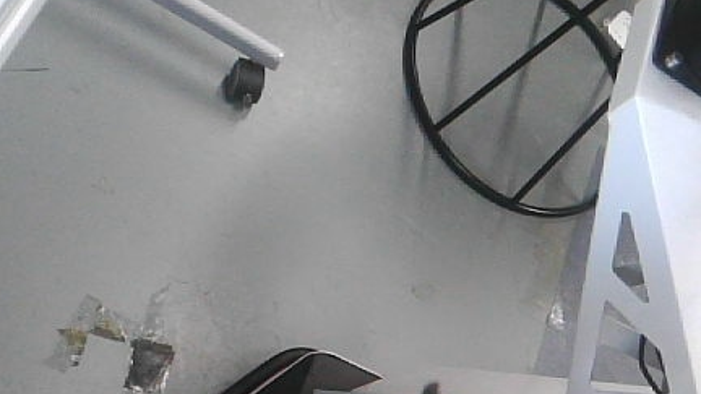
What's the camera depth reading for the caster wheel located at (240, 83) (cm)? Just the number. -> 102.4
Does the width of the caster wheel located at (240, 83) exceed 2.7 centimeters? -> Yes
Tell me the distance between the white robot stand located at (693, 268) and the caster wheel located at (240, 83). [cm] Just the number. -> 74.1
